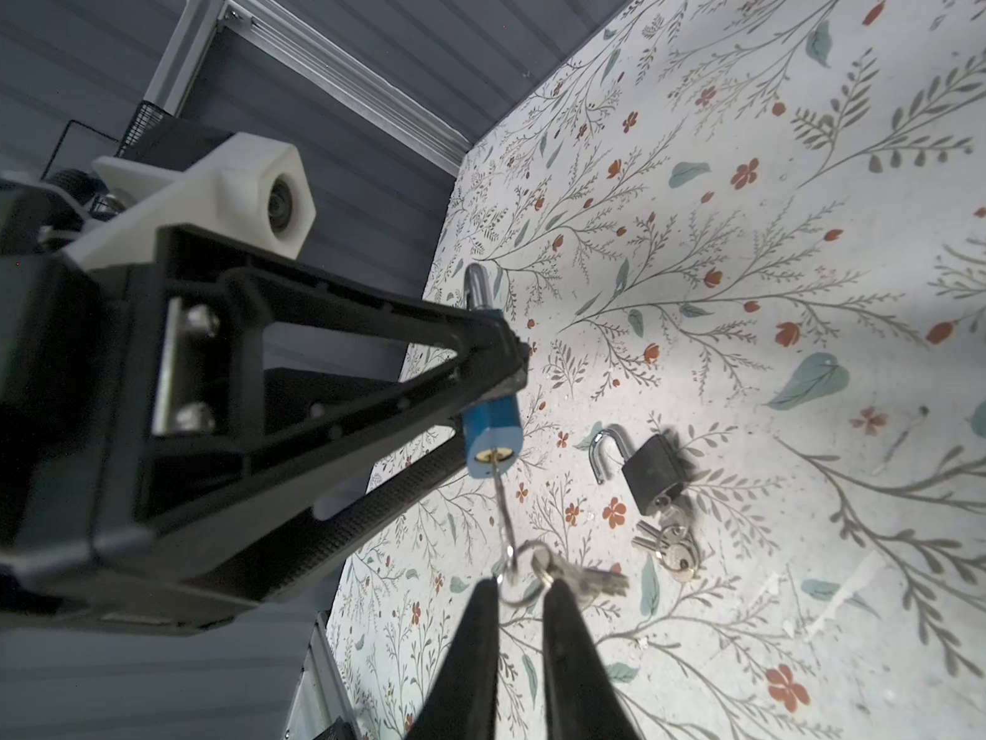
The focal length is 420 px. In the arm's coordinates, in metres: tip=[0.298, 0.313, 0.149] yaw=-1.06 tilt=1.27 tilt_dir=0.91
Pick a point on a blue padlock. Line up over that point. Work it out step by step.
Blue padlock: at (493, 427)
Spot straight below the gripper: (517, 603)
Gap right in the image ≈ 0.005 m (measured in the arm's xy plane; from this camera angle, the point appears left of the landing spot)
Gap up in the image ≈ 0.035 m
Image right, in the arm's axes = (cos(yaw), sin(yaw)) = (cos(-1.06), sin(-1.06)) = (0.489, -0.872)
Image up, in the arm's axes = (-sin(yaw), cos(yaw)) = (0.872, 0.489)
Move = gap right × image right + gap up × image up = 0.005 × (0.489, -0.872) + 0.035 × (0.872, 0.489) = (0.033, 0.013) m
New position = tip + move = (0.298, 0.313) + (0.033, 0.013) = (0.331, 0.326) m
Length of the move = √(0.033² + 0.013²) = 0.035 m
Lined up to begin with (within 0.02 m)? 0.035 ≥ 0.02, so no
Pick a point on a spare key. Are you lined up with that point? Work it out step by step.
Spare key: at (593, 582)
Spot straight below the gripper: (517, 603)
Gap right in the image ≈ -0.093 m (measured in the arm's xy plane; from this camera angle, the point appears right of the landing spot)
Gap up in the image ≈ 0.027 m
Image right, in the arm's axes = (cos(yaw), sin(yaw)) = (cos(-1.06), sin(-1.06)) = (0.489, -0.872)
Image up, in the arm's axes = (-sin(yaw), cos(yaw)) = (0.872, 0.489)
Move = gap right × image right + gap up × image up = -0.093 × (0.489, -0.872) + 0.027 × (0.872, 0.489) = (-0.022, 0.094) m
New position = tip + move = (0.298, 0.313) + (-0.022, 0.094) = (0.276, 0.407) m
Length of the move = √((-0.022)² + 0.094²) = 0.097 m
Lined up (within 0.02 m)? 0.097 ≥ 0.02, so no
